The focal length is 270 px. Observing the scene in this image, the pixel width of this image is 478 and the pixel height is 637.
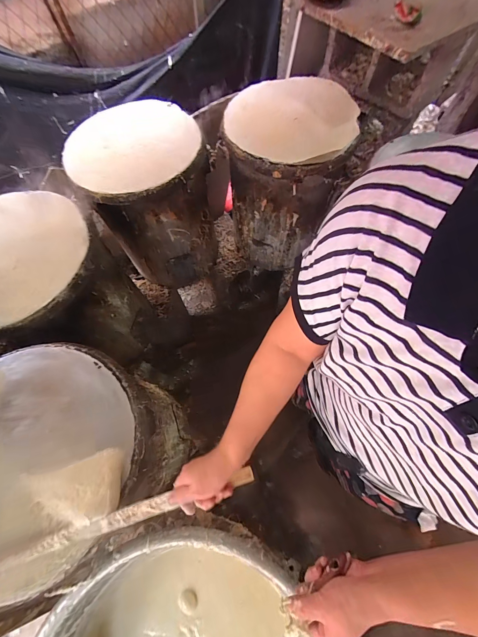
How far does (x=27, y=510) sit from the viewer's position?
1.359ft

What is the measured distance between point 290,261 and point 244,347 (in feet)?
1.699

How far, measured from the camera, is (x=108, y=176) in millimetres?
689

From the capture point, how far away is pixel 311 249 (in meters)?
0.308

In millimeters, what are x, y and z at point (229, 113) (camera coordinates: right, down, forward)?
(-26, -586, 773)

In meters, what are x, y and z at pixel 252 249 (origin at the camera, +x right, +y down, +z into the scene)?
(0.053, -0.272, 1.067)

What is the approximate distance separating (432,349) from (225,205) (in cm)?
167.5

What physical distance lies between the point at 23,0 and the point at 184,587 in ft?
6.383

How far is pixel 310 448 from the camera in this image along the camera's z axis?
1.196m

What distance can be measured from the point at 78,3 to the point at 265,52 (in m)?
0.834

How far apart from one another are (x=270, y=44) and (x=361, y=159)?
872 millimetres

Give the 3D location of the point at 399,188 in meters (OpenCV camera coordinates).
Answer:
(0.122, -0.099, 0.204)

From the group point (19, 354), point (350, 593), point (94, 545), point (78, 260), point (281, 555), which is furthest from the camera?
point (281, 555)

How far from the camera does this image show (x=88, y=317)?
69.2 cm

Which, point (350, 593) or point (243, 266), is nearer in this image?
point (350, 593)

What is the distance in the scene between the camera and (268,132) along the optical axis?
2.464 feet

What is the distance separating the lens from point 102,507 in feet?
1.337

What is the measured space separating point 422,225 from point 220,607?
0.843 metres

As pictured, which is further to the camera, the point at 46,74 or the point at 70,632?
the point at 46,74

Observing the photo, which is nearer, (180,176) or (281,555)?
(180,176)

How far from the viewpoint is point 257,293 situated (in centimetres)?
151.5

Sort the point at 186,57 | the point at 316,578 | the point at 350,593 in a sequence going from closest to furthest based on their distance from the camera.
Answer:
the point at 350,593
the point at 316,578
the point at 186,57

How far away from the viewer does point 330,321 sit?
30.6 centimetres
